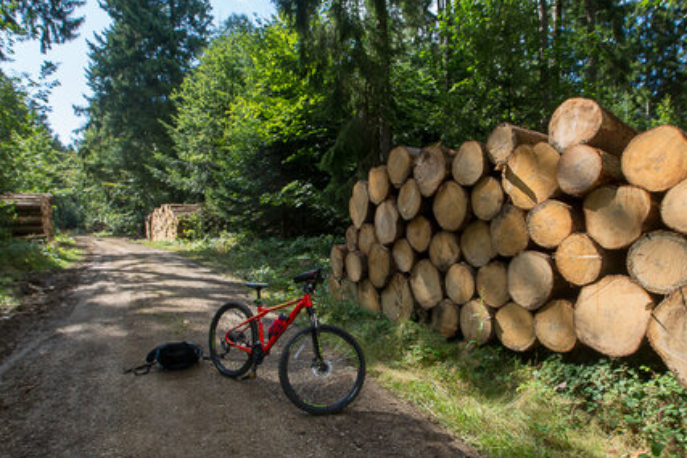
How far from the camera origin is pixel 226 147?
15.2 metres

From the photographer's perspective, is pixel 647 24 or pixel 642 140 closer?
pixel 642 140

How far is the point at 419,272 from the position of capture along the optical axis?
5.11 m

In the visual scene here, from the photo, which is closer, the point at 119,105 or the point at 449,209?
the point at 449,209

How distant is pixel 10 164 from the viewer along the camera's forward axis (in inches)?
478

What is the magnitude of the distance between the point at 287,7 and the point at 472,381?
800 centimetres

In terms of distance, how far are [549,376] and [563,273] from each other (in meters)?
0.94

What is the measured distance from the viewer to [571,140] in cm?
345

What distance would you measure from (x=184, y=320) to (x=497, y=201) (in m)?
4.98

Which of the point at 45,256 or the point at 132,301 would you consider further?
the point at 45,256

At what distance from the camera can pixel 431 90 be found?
10.5m

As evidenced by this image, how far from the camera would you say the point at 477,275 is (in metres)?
4.28

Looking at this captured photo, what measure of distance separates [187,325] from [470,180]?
179 inches

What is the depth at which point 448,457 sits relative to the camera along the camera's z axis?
2749 mm

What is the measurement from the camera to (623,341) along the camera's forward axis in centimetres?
290

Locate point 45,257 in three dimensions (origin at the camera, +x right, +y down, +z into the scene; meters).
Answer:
(-8.19, 0.85, 12.57)

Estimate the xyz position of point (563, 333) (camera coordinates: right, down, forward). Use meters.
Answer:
(1.97, 0.93, 3.39)

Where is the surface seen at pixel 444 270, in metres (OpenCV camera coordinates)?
(1.23, 0.50, 4.73)

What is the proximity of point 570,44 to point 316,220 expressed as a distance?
902 centimetres

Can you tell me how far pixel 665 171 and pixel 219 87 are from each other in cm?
2049

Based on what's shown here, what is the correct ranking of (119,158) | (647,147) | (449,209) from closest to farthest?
(647,147)
(449,209)
(119,158)

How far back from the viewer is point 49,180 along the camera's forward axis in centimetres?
1577

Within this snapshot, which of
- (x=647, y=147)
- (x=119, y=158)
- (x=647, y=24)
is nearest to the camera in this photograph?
(x=647, y=147)
